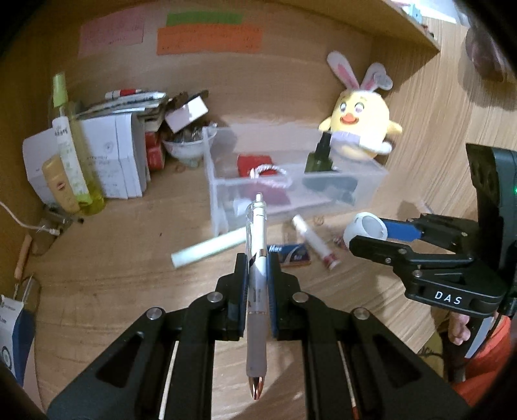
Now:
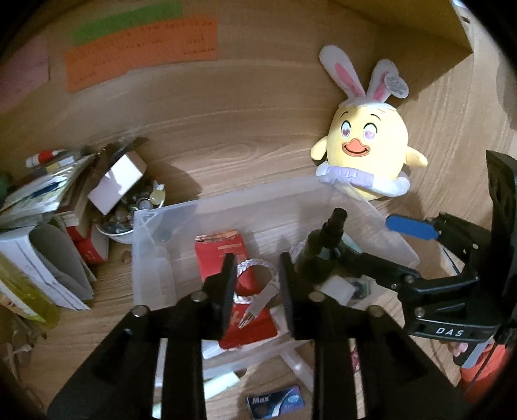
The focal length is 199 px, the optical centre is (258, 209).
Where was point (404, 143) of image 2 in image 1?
[386, 118]
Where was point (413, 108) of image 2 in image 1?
[396, 97]
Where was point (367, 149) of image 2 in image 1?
[357, 119]
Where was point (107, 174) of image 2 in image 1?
[183, 106]
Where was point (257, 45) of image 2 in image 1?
[285, 48]
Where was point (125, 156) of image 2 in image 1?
[199, 97]
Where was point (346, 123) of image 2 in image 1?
[343, 103]
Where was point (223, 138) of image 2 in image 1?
[258, 105]
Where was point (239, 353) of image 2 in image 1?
hidden
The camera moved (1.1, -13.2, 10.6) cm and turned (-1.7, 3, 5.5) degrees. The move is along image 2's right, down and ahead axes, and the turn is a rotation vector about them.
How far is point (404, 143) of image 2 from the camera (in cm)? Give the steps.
In image 1: (386, 118)
Lens distortion: too large to triangulate
Depth by eye ≈ 24.3 cm
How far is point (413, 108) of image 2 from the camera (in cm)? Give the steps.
In image 1: (396, 97)
Lens distortion: too large to triangulate
Depth by eye ≈ 24.6 cm
